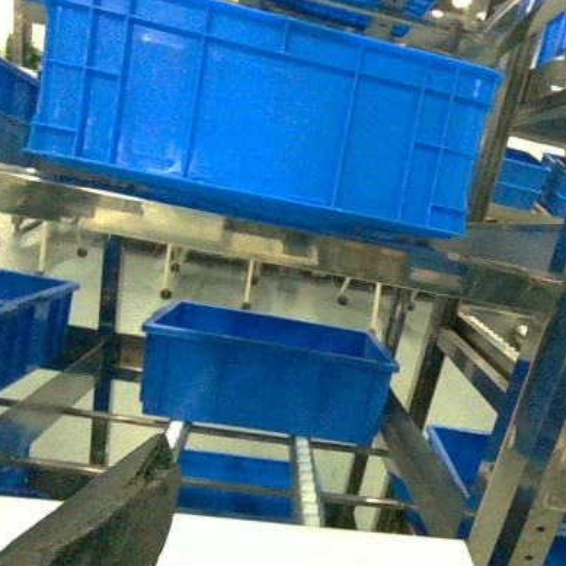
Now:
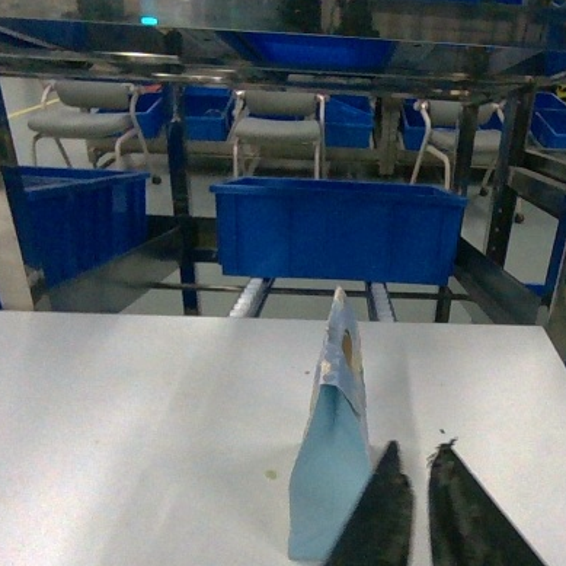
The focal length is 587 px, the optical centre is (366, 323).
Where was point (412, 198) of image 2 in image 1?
[345, 360]
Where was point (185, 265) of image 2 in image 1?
[101, 383]
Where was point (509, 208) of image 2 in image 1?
[438, 364]
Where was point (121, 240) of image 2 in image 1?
[35, 358]
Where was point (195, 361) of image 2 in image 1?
out of view
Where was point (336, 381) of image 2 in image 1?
out of view
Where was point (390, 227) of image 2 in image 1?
[321, 384]
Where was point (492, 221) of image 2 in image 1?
[419, 374]
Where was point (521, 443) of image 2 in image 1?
out of view
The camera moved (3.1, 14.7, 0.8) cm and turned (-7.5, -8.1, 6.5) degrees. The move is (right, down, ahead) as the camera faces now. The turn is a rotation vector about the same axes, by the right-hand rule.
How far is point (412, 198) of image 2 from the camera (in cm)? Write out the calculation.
Match in image 1: (345, 360)
Lens distortion: small
Corrected for the turn = (345, 360) rotated by (7.5, 8.1, -6.5) degrees = (428, 280)
Disparity in y = 280 - 198 = 82 px
Pixels from centre = 280 - 323 = -43 px
Depth = (focal length · move down - pixels from centre · move ahead) / disparity = (587 · 14.7 - (-43) · 0.8) / 82 = (8628.9 - (-34.4)) / 82 = 8663.3 / 82 = 105.6 cm
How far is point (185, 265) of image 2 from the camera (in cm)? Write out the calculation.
Match in image 1: (101, 383)
Lens distortion: small
Corrected for the turn = (101, 383) rotated by (7.5, 8.1, -6.5) degrees = (201, 328)
Disparity in y = 328 - 265 = 63 px
Pixels from centre = 328 - 323 = 5 px
Depth = (focal length · move down - pixels from centre · move ahead) / disparity = (587 · 14.7 - 5 · 0.8) / 63 = (8628.9 - 4) / 63 = 8624.9 / 63 = 136.9 cm
